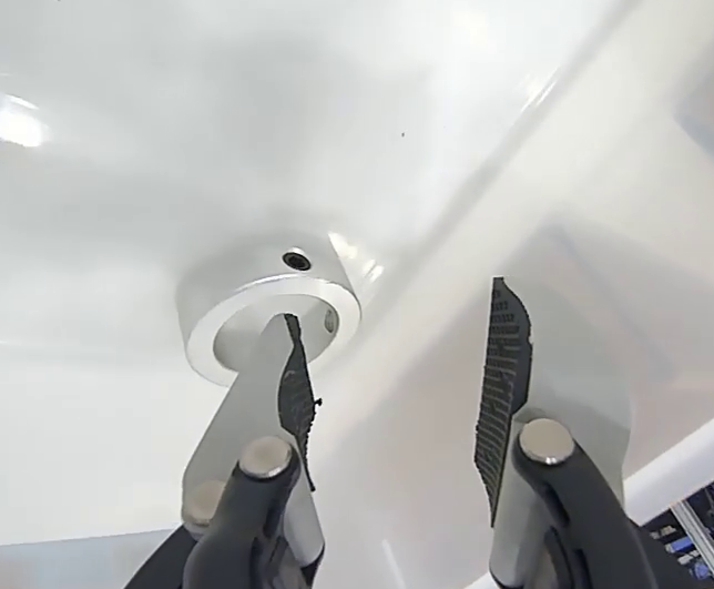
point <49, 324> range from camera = 151 mm
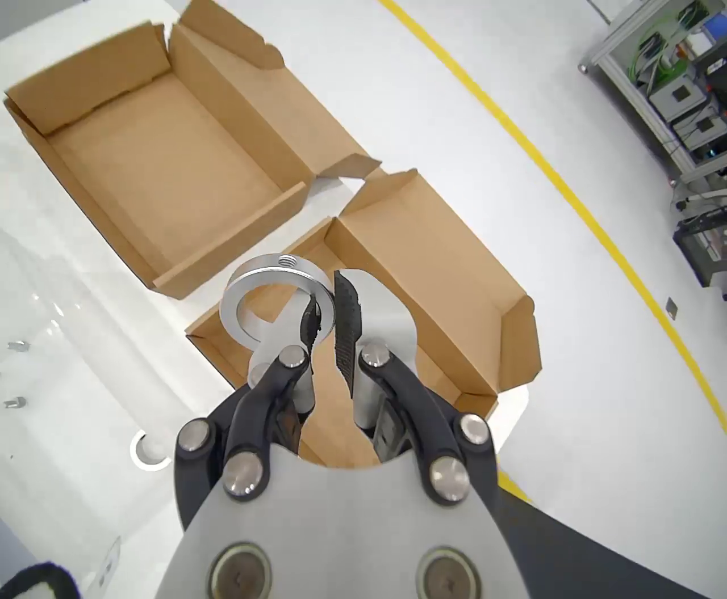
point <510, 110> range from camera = 1608 mm
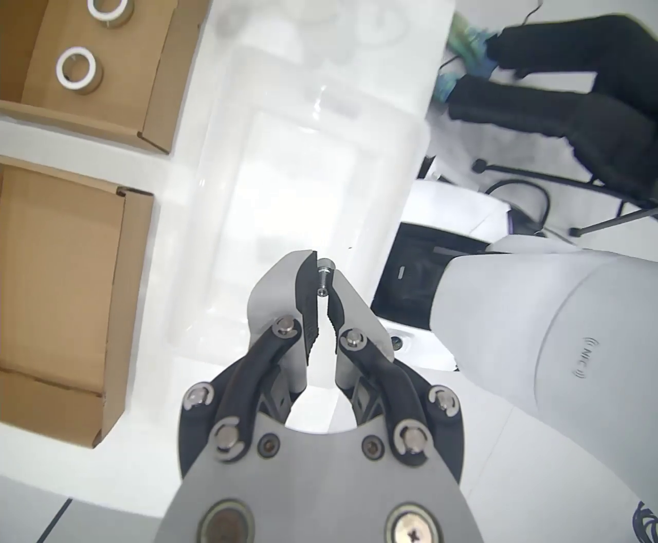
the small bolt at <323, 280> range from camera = 135 mm
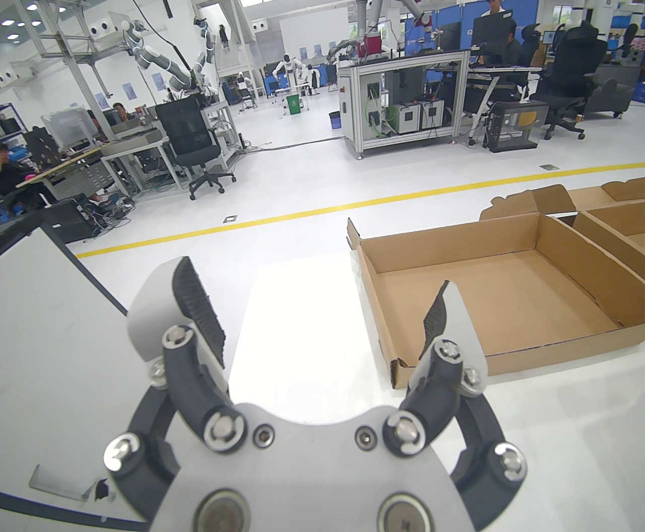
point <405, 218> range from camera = 1846 mm
